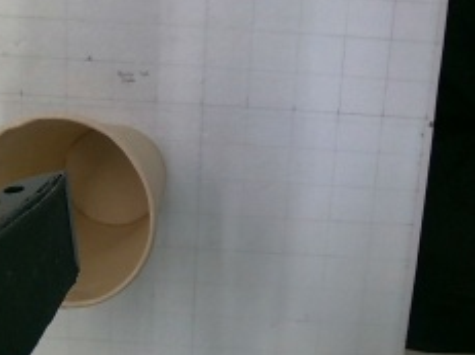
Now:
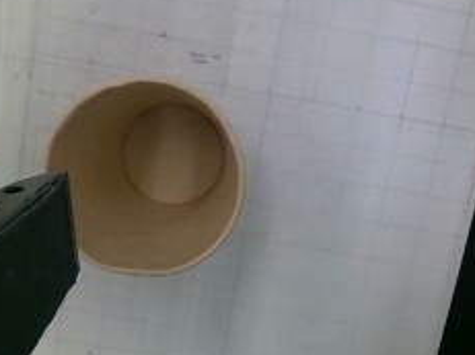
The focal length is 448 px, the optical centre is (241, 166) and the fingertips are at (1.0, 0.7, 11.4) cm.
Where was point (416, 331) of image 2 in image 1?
[381, 323]
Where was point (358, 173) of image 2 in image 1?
[302, 173]
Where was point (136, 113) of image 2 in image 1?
[70, 140]
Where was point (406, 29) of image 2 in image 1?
[331, 23]
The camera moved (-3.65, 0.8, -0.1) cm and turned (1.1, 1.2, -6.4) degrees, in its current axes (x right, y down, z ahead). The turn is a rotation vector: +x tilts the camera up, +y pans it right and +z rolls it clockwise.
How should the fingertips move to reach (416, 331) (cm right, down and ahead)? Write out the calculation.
Match in image 1: (381, 323)
Lens distortion: small
Corrected for the turn = (381, 323) rotated by (-1.1, -1.2, 6.4) degrees = (353, 346)
Disparity in x = 353 - 416 = -63 px
Pixels from centre = 353 - 241 = 112 px
Depth = (focal length * move right - pixels from centre * move ahead) / disparity = (448 * (-3.65) - 112 * (-0.1)) / (-63) = (-1635.2 - (-11.2)) / (-63) = -1624 / (-63) = 25.8 cm
Right of the camera = (x - centre x) * depth / focal length = (416 - 241) * 25.8 / 448 = 10.1 cm
Down from the camera = (y - centre y) * depth / focal length = (331 - 166) * 25.8 / 448 = 9.5 cm
Offset = (right, down, depth) - fingertips = (10.1, 9.5, 25.8) - (1.0, 0.7, 11.4) = (9.1, 8.8, 14.4) cm
If I closed now, would that point be between the fingertips? no
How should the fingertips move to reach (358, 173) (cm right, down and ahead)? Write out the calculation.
Match in image 1: (302, 173)
Lens distortion: small
Corrected for the turn = (302, 173) rotated by (-1.1, -1.2, 6.4) degrees = (291, 188)
Disparity in x = 291 - 358 = -67 px
Pixels from centre = 291 - 241 = 50 px
Depth = (focal length * move right - pixels from centre * move ahead) / disparity = (448 * (-3.65) - 50 * (-0.1)) / (-67) = (-1635.2 - (-5)) / (-67) = -1630.2 / (-67) = 24.3 cm
Right of the camera = (x - centre x) * depth / focal length = (358 - 241) * 24.3 / 448 = 6.3 cm
Down from the camera = (y - centre y) * depth / focal length = (173 - 166) * 24.3 / 448 = 0.4 cm
Offset = (right, down, depth) - fingertips = (6.3, 0.4, 24.3) - (1.0, 0.7, 11.4) = (5.3, -0.3, 12.9) cm
If I closed now, would that point be between the fingertips? no
